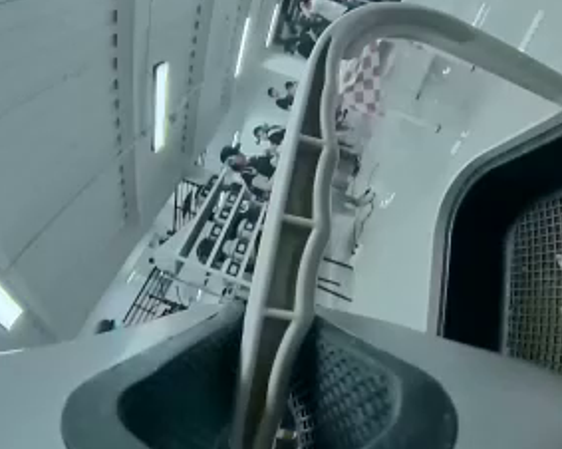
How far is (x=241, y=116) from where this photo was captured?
4952 millimetres

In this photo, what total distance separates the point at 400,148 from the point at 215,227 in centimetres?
285.5

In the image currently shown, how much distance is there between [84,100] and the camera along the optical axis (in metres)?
2.371

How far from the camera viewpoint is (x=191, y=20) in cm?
361.8

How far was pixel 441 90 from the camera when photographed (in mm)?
2083

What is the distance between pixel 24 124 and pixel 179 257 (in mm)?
2411

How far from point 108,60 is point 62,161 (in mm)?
1108

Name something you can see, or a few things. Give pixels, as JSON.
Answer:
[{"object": "handle", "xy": [300, 237]}]

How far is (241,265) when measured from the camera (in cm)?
408.1

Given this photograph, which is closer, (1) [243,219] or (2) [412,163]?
(2) [412,163]

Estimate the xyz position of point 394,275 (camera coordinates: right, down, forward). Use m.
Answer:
(0.820, 0.383, 2.147)

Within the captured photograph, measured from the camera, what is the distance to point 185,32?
142.55 inches

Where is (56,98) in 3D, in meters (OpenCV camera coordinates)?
(-1.938, -1.010, 2.029)

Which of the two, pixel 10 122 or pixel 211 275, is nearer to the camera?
pixel 10 122

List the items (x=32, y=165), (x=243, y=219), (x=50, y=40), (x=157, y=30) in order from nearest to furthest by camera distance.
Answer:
(x=50, y=40)
(x=32, y=165)
(x=157, y=30)
(x=243, y=219)

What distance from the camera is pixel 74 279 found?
11.203 feet

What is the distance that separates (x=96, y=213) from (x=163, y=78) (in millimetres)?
1894

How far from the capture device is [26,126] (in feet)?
6.099
